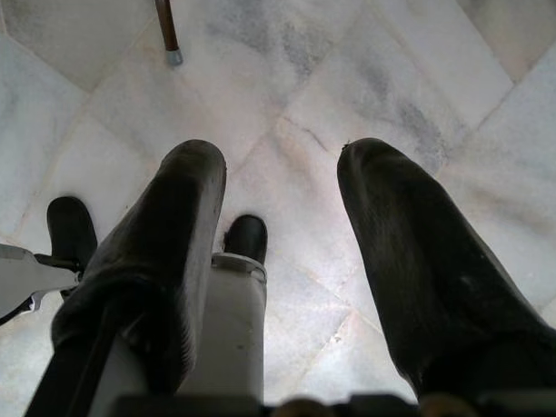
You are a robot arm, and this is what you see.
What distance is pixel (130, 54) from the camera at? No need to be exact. 61 centimetres
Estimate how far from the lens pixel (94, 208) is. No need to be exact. 63 centimetres
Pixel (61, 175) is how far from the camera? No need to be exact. 62 centimetres
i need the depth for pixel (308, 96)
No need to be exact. 63 centimetres
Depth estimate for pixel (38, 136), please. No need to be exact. 62 centimetres
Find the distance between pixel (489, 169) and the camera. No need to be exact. 66 centimetres
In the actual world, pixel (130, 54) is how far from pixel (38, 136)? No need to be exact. 21 centimetres
